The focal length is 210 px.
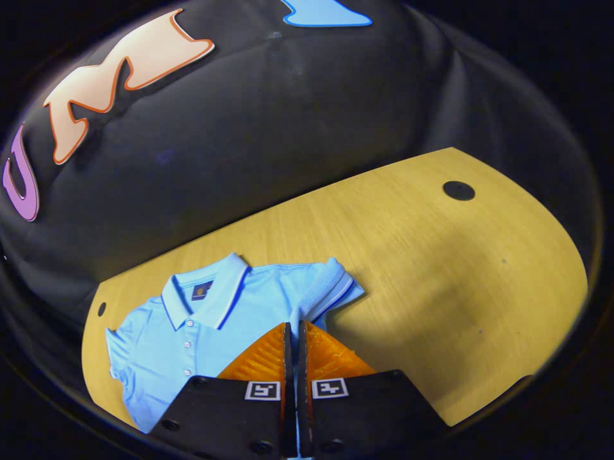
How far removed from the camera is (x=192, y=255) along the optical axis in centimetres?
33.9

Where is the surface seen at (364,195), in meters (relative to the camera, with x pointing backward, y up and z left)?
(-0.317, 0.064, -0.094)

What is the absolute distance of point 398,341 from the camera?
14.9 centimetres

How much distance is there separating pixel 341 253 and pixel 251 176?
200 mm

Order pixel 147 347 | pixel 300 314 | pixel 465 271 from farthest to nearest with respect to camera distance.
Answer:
pixel 147 347 → pixel 465 271 → pixel 300 314

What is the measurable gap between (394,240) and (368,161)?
203mm

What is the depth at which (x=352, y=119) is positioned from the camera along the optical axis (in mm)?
289

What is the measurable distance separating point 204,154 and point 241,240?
171mm

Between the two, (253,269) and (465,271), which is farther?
(253,269)

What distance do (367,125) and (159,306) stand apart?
498 millimetres

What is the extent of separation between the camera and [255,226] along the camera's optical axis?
342 millimetres

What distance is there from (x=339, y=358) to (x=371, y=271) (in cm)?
14.5

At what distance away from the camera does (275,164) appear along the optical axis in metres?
0.315

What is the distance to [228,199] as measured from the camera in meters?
0.335

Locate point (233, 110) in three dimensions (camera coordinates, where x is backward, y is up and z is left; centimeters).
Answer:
(-23.2, 19.6, 10.1)

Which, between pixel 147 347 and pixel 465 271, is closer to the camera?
pixel 465 271

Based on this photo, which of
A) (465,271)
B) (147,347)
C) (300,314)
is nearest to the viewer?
(300,314)

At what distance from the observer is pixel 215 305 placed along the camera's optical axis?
0.762ft

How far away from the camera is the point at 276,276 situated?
0.790 ft

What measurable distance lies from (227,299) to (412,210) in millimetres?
286

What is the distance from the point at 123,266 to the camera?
14.01 inches

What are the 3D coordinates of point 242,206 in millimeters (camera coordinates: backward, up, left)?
(-352, 49, 116)

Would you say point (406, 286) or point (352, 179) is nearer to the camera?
point (406, 286)
